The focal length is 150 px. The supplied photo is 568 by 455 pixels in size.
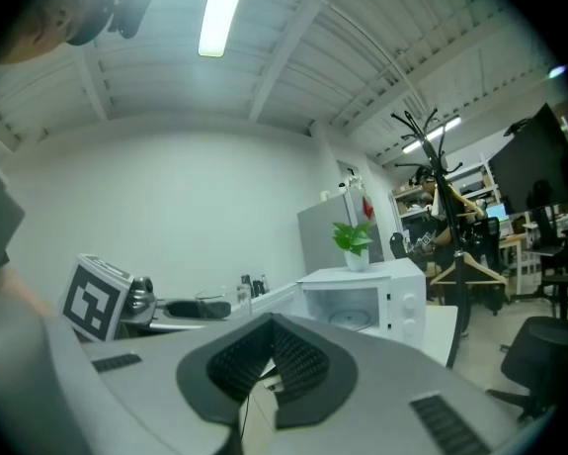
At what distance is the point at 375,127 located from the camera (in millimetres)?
2137

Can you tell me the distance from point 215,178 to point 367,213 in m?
1.276

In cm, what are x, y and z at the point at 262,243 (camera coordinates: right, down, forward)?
(-18.2, 13.7, 123.5)

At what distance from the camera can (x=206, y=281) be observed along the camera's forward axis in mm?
956

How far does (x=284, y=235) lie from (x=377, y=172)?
283.3 centimetres

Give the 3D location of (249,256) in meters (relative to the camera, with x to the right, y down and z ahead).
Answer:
(-0.276, 0.233, 1.156)

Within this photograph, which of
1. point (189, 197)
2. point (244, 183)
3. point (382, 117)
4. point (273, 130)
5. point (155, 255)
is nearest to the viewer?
point (155, 255)

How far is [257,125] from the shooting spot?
61.63 inches

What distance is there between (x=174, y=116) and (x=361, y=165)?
2449mm

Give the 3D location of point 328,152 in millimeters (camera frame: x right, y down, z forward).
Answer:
(567, -942, 1773)

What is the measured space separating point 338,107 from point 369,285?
7.542 ft

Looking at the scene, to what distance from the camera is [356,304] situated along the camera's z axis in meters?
0.614

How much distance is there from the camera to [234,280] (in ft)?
3.457

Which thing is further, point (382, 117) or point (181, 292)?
point (382, 117)

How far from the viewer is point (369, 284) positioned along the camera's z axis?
417 mm

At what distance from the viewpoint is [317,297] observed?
65.1cm

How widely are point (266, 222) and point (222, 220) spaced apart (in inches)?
14.72

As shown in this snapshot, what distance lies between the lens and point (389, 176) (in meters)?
3.100

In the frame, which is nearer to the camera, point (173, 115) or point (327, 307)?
point (327, 307)

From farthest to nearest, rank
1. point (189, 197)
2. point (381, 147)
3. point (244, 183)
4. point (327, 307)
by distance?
point (381, 147) > point (244, 183) > point (189, 197) > point (327, 307)

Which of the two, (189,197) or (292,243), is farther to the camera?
(292,243)

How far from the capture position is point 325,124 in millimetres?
1916

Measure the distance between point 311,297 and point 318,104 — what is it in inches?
86.90
